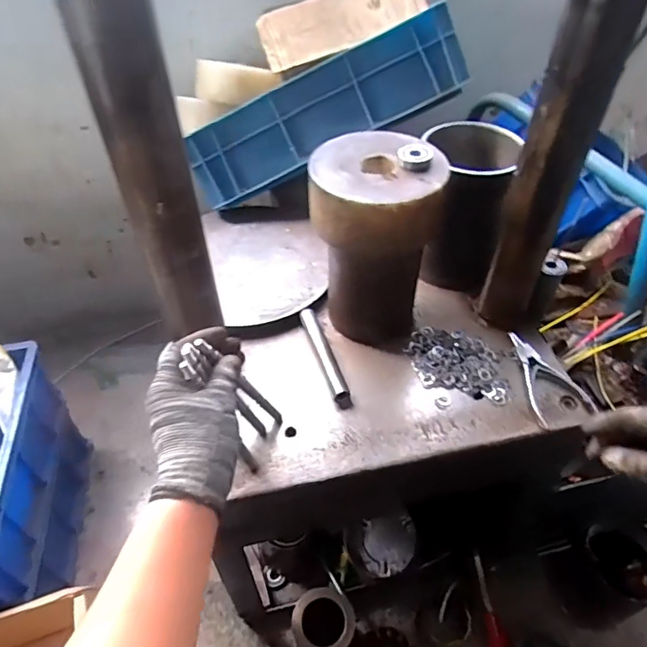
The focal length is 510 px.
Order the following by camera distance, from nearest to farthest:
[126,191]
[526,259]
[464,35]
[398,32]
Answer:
[126,191], [526,259], [398,32], [464,35]

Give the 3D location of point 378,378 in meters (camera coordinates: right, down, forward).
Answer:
(0.067, 0.067, 0.621)

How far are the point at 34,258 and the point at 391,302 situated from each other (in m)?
0.882

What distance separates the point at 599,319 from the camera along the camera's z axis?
817 mm

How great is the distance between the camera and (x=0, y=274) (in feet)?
3.675

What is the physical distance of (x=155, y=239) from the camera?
0.471 m

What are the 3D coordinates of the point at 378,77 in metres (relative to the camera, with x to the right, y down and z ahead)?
(0.080, -0.356, 0.735)

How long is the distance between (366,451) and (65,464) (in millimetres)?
671

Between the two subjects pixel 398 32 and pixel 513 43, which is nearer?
pixel 398 32

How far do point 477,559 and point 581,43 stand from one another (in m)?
0.754

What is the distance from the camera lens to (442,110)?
126.9 centimetres

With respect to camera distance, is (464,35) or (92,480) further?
(464,35)

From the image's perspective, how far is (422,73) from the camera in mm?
734

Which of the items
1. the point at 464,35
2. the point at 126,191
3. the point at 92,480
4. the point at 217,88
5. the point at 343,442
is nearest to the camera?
the point at 126,191

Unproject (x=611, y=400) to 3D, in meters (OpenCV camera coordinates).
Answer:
(0.396, 0.105, 0.698)

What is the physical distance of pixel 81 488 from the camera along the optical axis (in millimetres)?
976

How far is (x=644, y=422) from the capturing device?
438mm

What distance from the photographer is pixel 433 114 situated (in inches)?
49.24

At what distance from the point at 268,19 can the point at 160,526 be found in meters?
0.695

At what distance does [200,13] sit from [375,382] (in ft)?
2.267

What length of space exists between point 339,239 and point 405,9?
437mm

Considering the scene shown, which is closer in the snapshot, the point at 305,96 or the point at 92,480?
the point at 305,96

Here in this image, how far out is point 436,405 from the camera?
593 millimetres
